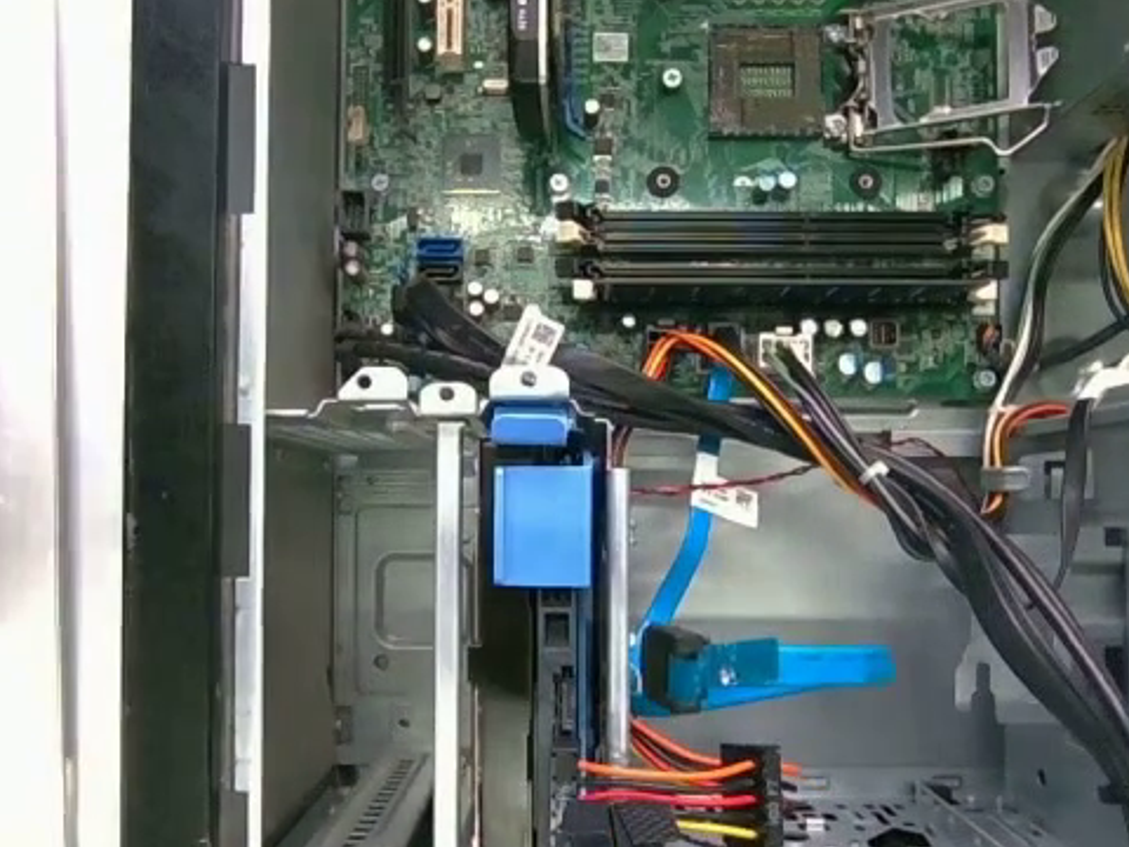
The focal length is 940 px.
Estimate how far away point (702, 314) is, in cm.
33.6
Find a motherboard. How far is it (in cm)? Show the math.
Location: (596, 99)
Opposite edges: (345, 152), (997, 156)
Span in the image = √((997 − 345)² + (156 − 152)²) = 652 px
Physical span ≈ 24.0 cm
Distance = focal length × physical span ÷ span in the image = 940 × 24.0 ÷ 652 = 34.6 cm
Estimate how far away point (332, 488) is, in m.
0.357
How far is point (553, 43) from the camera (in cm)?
28.3
